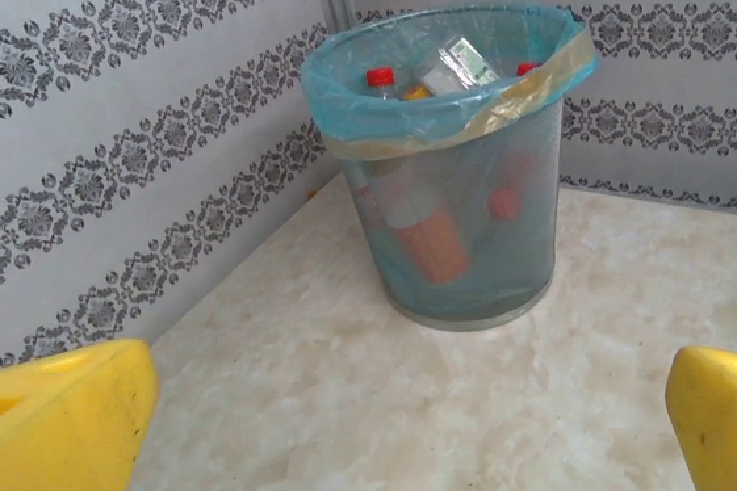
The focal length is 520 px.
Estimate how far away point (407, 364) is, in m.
0.536
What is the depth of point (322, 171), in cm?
88.5
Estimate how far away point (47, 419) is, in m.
0.068
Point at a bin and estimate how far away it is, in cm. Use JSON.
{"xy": [451, 173], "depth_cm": 43.8}
